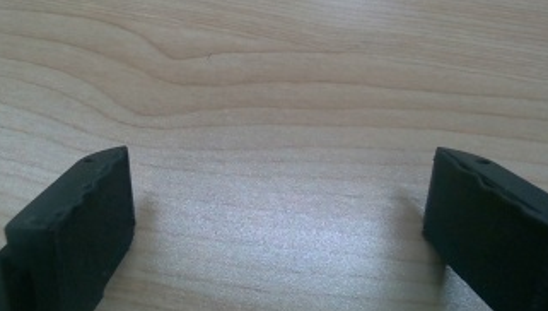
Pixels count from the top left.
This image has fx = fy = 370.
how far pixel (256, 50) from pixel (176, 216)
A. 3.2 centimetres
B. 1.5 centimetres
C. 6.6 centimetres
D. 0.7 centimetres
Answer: C
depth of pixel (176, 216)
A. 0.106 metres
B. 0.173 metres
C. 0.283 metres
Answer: A
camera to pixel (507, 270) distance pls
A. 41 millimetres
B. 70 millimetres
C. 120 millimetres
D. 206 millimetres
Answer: B
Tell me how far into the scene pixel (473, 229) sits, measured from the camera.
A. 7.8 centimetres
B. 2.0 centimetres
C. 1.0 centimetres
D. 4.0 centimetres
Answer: A
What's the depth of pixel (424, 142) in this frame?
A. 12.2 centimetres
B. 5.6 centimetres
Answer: A
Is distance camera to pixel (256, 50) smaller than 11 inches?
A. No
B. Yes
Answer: B
